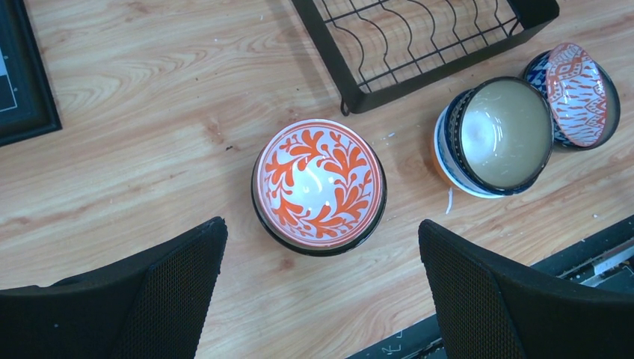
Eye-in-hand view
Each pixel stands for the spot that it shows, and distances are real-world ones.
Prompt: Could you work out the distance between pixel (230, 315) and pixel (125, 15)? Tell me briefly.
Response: Somewhere around 368 mm.

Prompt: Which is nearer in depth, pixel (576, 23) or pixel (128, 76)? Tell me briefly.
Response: Pixel (128, 76), by the look of it.

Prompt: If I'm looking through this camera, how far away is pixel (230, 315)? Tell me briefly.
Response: Somewhere near 334 mm.

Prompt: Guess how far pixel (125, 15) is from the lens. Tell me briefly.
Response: Somewhere near 379 mm.

